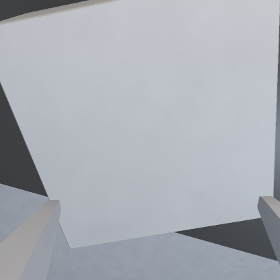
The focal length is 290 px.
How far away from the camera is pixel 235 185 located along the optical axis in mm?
219

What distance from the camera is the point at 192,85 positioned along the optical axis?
0.593ft

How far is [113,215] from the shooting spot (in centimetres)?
22.9

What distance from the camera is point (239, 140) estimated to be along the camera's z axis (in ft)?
0.659

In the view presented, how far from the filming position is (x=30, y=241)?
10.3cm

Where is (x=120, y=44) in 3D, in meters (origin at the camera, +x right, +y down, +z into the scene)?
(-0.011, -0.055, 0.167)

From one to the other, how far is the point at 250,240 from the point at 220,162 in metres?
0.223

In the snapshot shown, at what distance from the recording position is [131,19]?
0.161 m

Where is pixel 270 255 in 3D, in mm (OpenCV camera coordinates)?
(176, 156, 396)

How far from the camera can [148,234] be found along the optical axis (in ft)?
0.788

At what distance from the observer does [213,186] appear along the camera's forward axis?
8.62 inches

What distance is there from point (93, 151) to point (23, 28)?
87 mm

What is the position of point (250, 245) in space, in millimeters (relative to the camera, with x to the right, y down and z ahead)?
(145, 137, 385)

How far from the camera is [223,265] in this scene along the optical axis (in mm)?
1542
